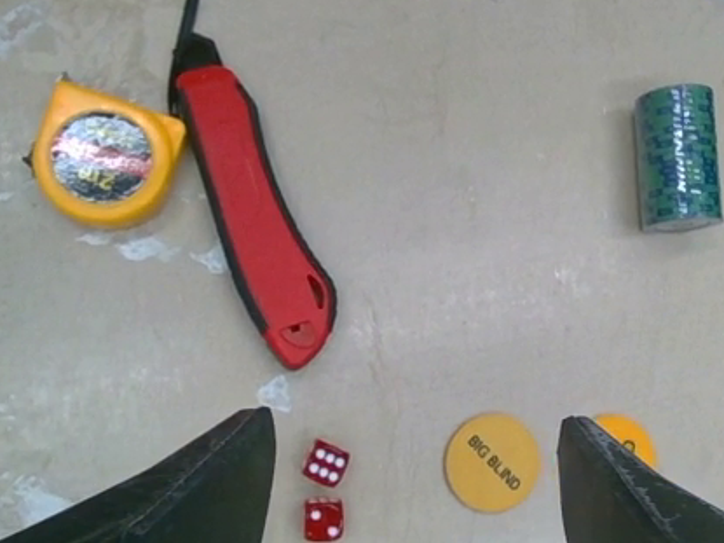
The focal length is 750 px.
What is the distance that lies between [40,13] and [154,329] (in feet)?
0.501

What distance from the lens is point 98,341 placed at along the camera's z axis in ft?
1.154

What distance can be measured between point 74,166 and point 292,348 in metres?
0.120

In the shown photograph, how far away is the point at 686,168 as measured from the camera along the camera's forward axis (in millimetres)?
357

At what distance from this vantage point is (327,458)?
1.123 feet

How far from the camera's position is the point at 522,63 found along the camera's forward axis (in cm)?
39.2

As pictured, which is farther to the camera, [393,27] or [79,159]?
[393,27]

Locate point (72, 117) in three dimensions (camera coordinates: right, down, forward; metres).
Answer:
(-0.122, -0.065, 0.340)

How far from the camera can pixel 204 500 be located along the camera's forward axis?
108 millimetres

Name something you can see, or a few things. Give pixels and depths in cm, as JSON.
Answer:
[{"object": "yellow tape measure", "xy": [105, 151], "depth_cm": 34.0}, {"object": "dice", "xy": [325, 522], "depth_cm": 34.0}, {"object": "red utility knife", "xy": [253, 212], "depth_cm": 34.7}, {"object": "disc", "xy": [492, 461], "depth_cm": 36.3}]

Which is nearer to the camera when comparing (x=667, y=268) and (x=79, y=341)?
(x=79, y=341)

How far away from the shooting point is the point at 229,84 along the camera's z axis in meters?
0.355

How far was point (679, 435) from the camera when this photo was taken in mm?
380

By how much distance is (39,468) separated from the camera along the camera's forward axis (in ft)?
1.124

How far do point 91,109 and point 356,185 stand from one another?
12.1 centimetres

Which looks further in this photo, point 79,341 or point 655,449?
point 655,449

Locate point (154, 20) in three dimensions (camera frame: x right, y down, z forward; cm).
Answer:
(-9.6, -11.7, 37.1)
